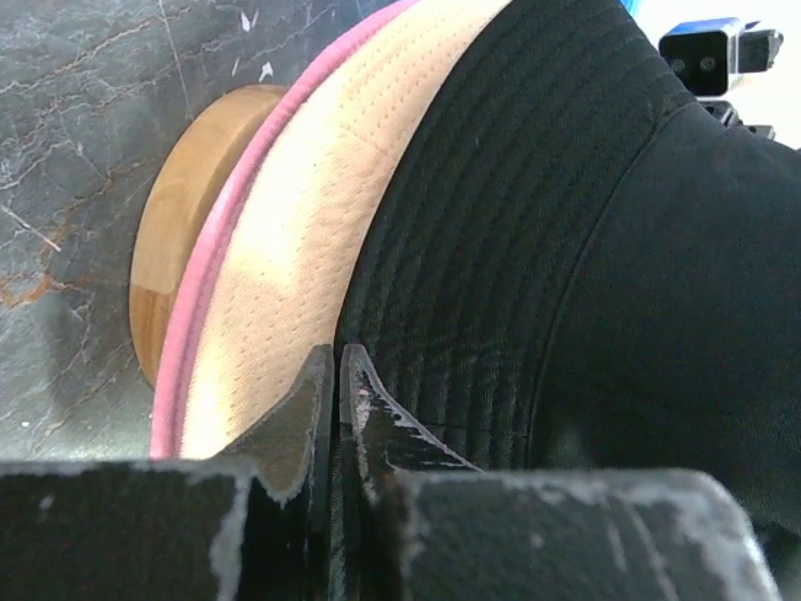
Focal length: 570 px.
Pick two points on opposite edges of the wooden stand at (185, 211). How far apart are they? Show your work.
Real size ≈ 10.6 cm
Endpoints: (131, 333), (242, 87)
Apparent size = sqrt((242 - 131)^2 + (333 - 87)^2) = 270 px
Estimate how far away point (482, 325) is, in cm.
15.8
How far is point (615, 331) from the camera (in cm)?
16.1
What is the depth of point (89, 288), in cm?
18.8
